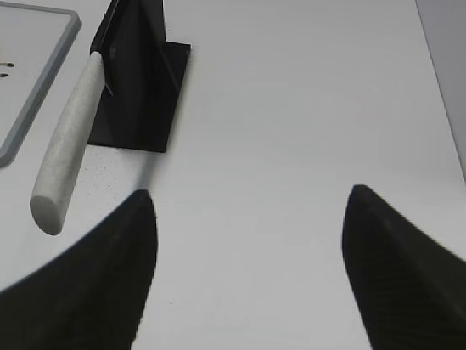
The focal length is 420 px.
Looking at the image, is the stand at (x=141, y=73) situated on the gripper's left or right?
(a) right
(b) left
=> (b)
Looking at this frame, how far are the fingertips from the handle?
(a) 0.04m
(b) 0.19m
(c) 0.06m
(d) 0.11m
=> (b)
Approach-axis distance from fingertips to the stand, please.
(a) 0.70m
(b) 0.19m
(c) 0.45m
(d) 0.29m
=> (d)
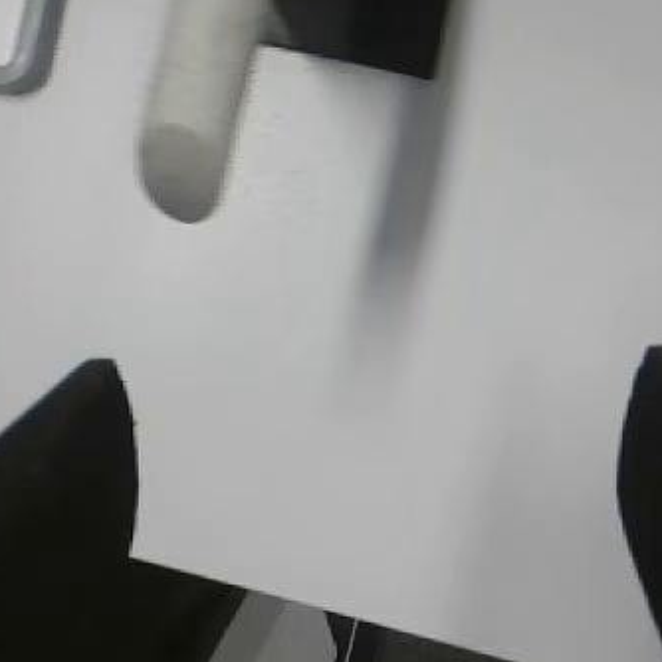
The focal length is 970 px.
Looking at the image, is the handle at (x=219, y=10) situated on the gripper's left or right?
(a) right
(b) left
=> (b)
